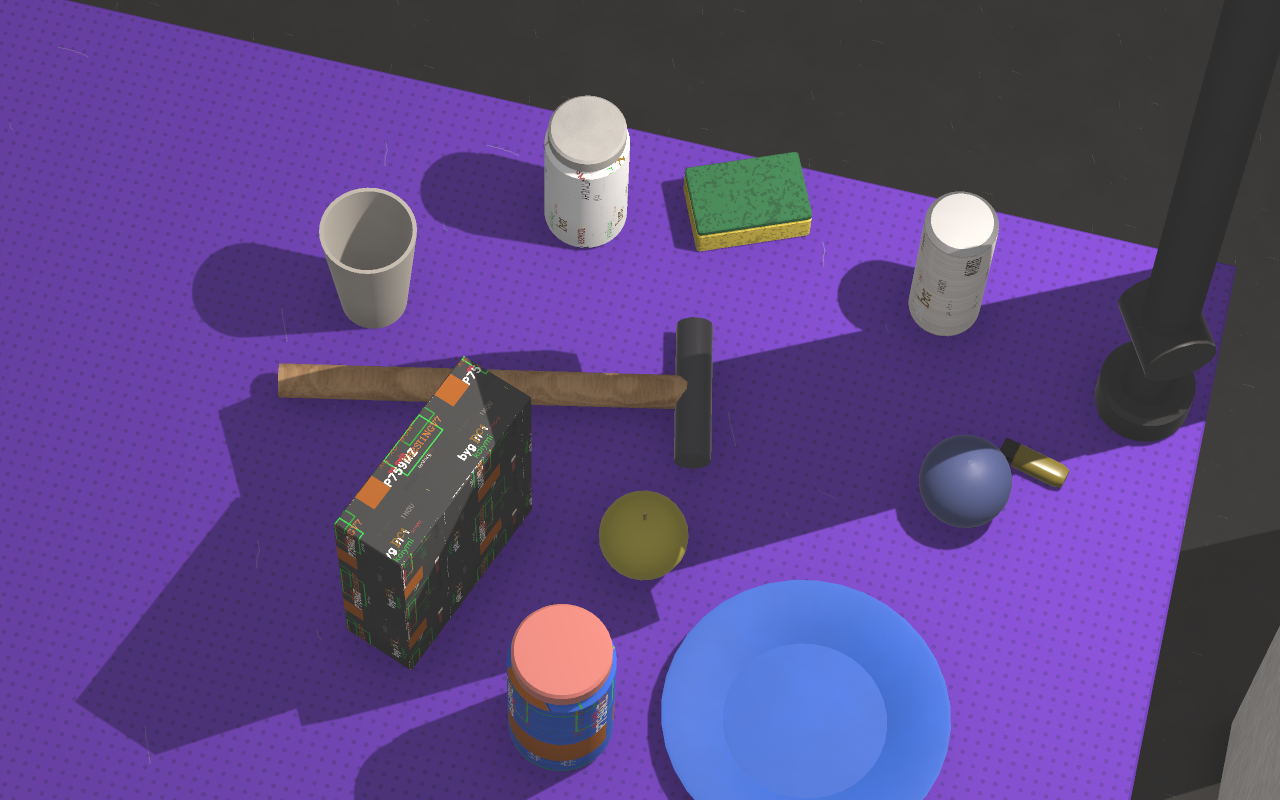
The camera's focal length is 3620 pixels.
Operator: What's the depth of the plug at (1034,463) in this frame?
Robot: roughly 263cm
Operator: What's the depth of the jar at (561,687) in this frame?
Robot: roughly 241cm
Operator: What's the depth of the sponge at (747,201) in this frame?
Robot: roughly 270cm
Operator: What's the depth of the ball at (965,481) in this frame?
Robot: roughly 257cm
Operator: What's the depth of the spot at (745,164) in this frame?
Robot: roughly 271cm
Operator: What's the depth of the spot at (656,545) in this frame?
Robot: roughly 255cm
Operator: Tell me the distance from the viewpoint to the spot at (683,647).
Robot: roughly 256cm
